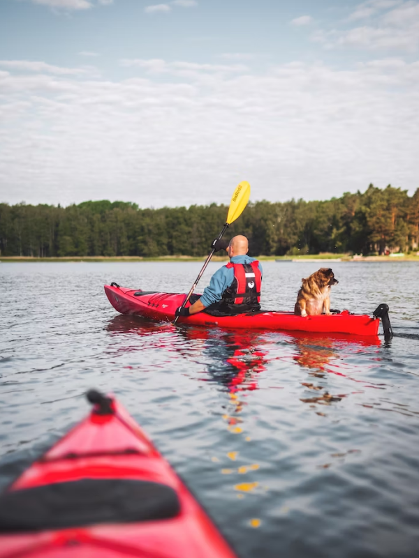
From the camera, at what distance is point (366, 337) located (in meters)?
8.09

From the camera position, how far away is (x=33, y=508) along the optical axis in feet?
6.24

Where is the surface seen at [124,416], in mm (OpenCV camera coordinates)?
(-440, 711, 2600)

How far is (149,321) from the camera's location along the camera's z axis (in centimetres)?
1080

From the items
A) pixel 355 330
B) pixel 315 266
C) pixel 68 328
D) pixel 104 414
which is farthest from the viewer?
pixel 315 266

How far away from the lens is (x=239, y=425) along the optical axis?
4.32m

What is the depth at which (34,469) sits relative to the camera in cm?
222

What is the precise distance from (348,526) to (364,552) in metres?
0.24

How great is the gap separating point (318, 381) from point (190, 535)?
164 inches

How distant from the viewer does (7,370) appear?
21.3 feet

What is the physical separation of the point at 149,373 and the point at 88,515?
439 centimetres

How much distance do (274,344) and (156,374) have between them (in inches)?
94.4

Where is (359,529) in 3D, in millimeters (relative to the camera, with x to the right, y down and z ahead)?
(830, 1384, 2766)

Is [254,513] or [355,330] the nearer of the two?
[254,513]

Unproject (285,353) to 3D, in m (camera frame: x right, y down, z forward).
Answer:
(1.11, 1.08, 7.29)

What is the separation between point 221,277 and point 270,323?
1.19 meters

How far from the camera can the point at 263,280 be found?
28.5 metres

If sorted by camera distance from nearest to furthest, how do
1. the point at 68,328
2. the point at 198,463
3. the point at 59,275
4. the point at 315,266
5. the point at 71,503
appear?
1. the point at 71,503
2. the point at 198,463
3. the point at 68,328
4. the point at 59,275
5. the point at 315,266

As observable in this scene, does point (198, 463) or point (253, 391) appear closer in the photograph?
point (198, 463)

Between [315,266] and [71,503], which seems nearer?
[71,503]

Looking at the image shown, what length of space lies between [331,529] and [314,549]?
0.22 meters

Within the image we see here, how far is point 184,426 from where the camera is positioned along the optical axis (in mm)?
4293

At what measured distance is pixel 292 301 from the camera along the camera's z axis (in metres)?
14.9
